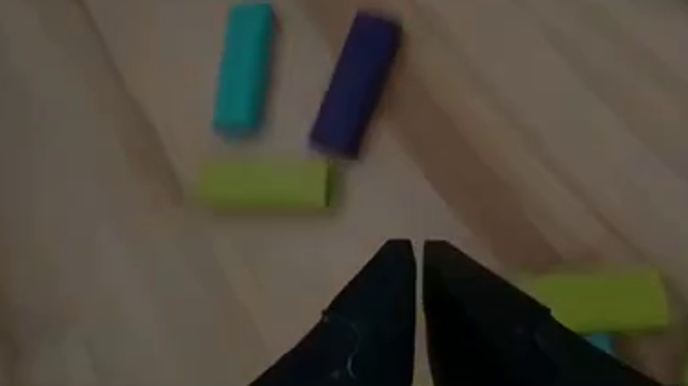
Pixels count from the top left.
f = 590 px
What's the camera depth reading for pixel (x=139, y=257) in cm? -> 32.6 centimetres.
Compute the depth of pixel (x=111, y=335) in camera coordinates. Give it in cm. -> 32.1 centimetres.
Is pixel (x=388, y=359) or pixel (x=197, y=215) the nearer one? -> Pixel (x=388, y=359).
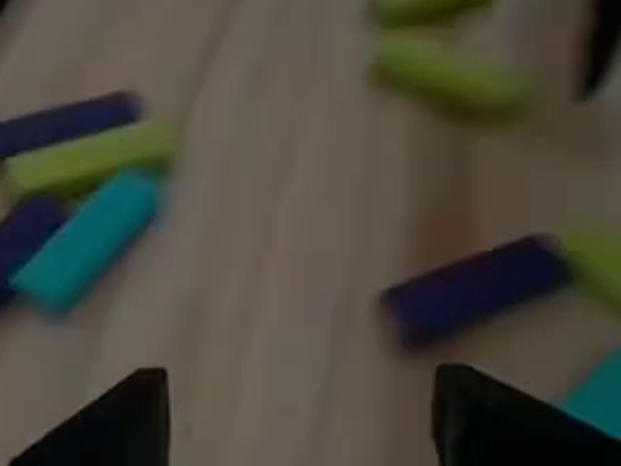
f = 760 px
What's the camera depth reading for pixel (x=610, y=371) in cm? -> 29.2 centimetres.
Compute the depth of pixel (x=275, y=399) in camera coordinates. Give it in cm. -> 28.8 centimetres.
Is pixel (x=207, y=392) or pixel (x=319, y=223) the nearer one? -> Pixel (x=207, y=392).
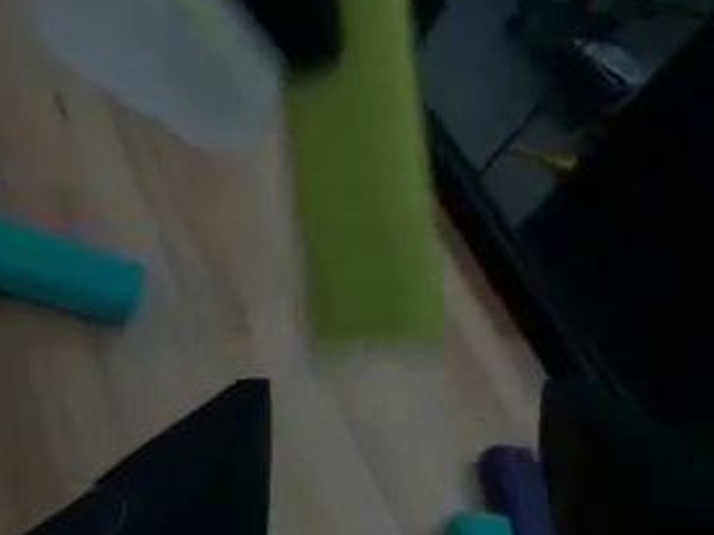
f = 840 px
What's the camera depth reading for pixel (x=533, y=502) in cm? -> 33.4 centimetres.
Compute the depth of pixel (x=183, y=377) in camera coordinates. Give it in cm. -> 30.7 centimetres.
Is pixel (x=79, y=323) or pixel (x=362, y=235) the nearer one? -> Pixel (x=362, y=235).
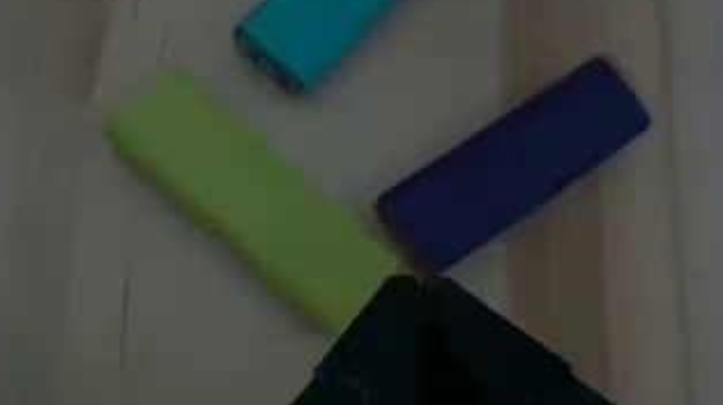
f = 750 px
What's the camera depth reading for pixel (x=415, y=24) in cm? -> 21.0 centimetres.
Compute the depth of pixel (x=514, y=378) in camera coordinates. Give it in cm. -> 7.3 centimetres.
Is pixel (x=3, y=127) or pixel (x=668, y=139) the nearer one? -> Pixel (x=3, y=127).
